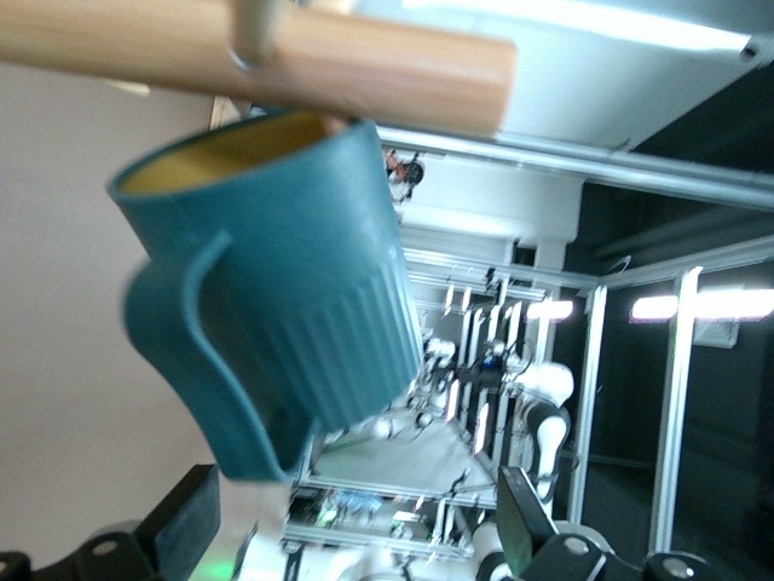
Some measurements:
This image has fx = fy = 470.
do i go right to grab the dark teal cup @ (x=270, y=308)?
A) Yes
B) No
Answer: B)
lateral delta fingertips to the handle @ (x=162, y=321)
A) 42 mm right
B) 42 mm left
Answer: B)
